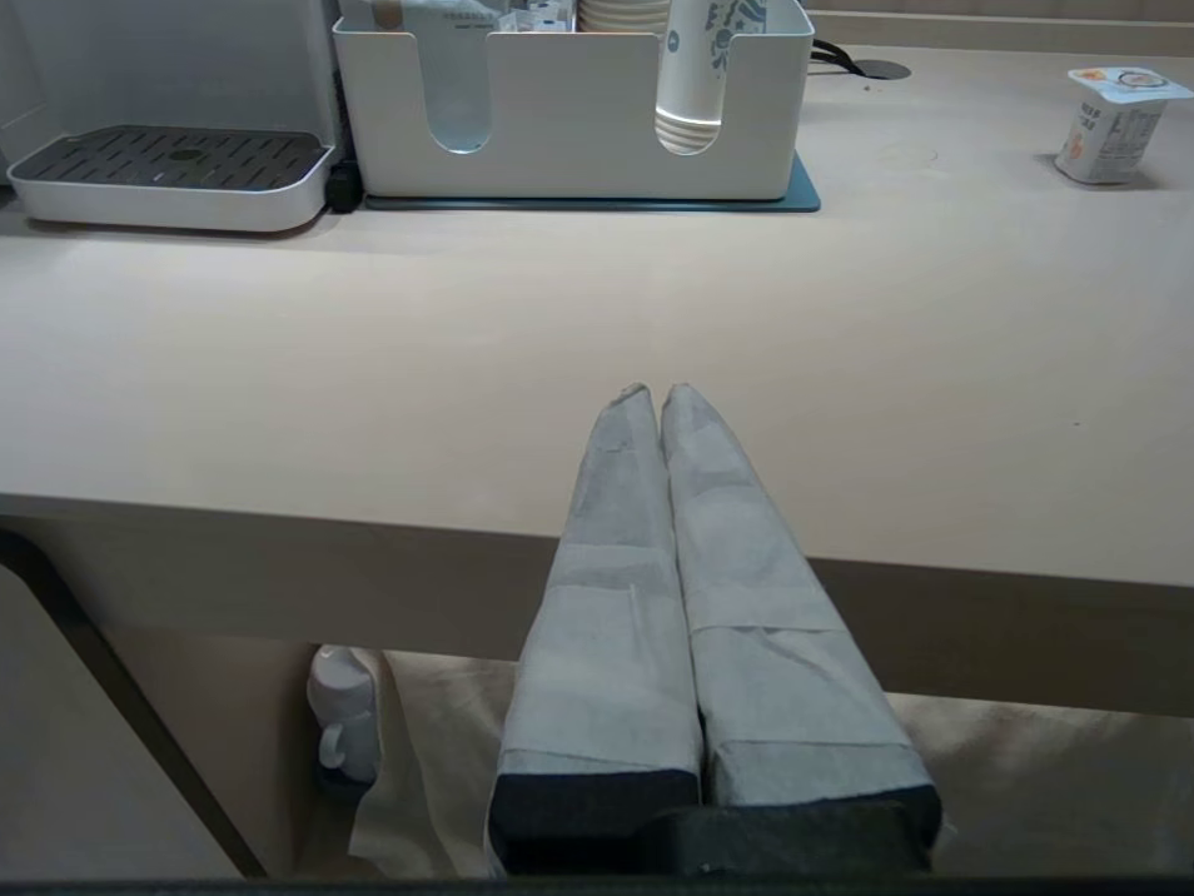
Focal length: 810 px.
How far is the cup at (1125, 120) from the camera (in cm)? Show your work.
Actual size ≈ 7.8 cm
Endpoints: (1115, 182), (1134, 66)
Size in the image = √((1134 - 1115)² + (182 - 66)²) = 118 px
Distance = focal length × actual size / size in the image = 810 × 7.8 / 118 = 53.5 cm
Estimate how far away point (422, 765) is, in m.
0.678
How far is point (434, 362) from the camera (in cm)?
40.8
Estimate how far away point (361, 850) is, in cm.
69.8
